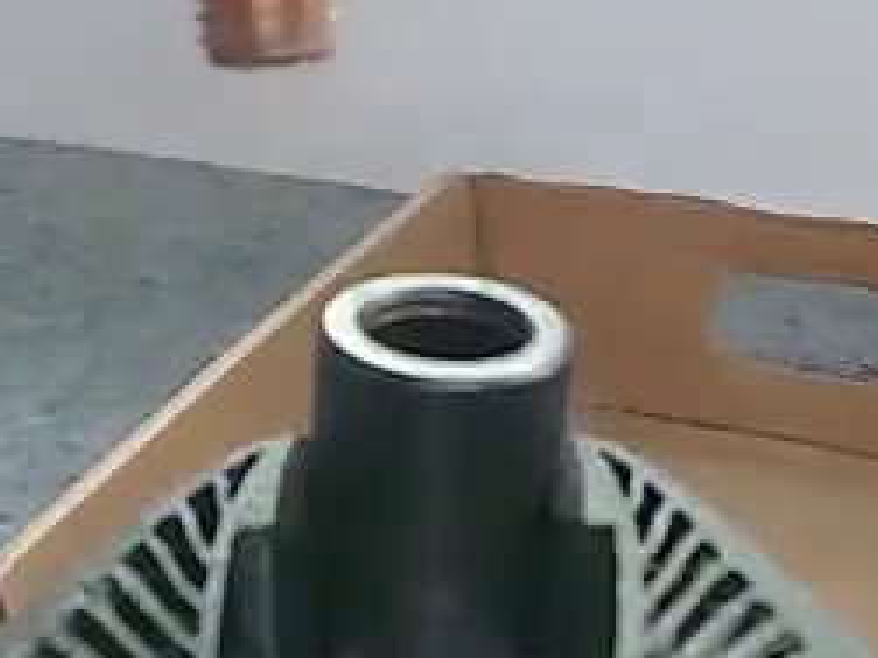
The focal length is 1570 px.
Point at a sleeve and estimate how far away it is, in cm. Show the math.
Location: (439, 523)
Opposite edges: (281, 535), (571, 535)
Span in the image = 571 - 281 = 290 px
Physical span: about 2.1 cm
Depth = focal length * physical span / span in the image = 1570 * 2.1 / 290 = 11.4 cm
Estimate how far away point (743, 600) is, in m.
0.10
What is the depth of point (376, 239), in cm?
36.5
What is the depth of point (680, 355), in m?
0.41
